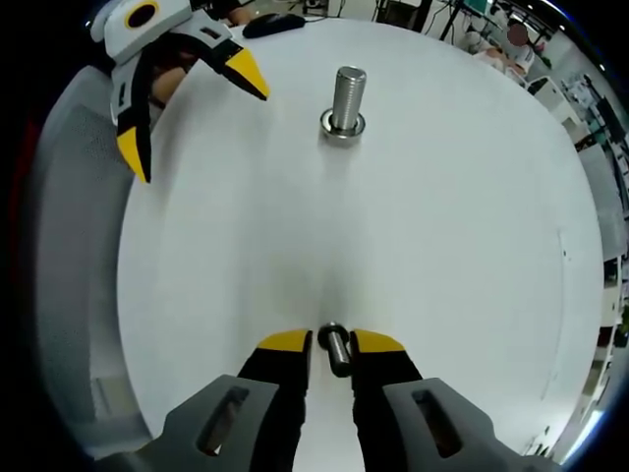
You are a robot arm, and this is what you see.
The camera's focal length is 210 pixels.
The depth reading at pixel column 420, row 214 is 5.9 in.
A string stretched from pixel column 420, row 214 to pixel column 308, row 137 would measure 4.4 in.
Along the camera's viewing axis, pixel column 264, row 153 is 6.2 in out.
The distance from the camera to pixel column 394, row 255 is 5.7 in.
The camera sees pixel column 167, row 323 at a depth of 5.0 in.
